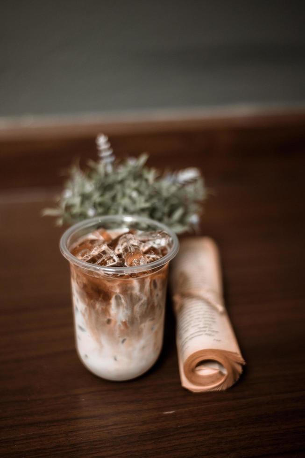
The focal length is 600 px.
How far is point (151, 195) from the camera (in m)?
0.577
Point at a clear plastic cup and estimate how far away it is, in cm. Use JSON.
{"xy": [118, 303], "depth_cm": 45.9}
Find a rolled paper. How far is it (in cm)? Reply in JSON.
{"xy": [202, 319], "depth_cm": 51.0}
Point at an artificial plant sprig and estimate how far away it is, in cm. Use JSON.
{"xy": [131, 191], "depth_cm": 57.1}
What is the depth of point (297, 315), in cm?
57.9
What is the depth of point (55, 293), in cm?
60.8
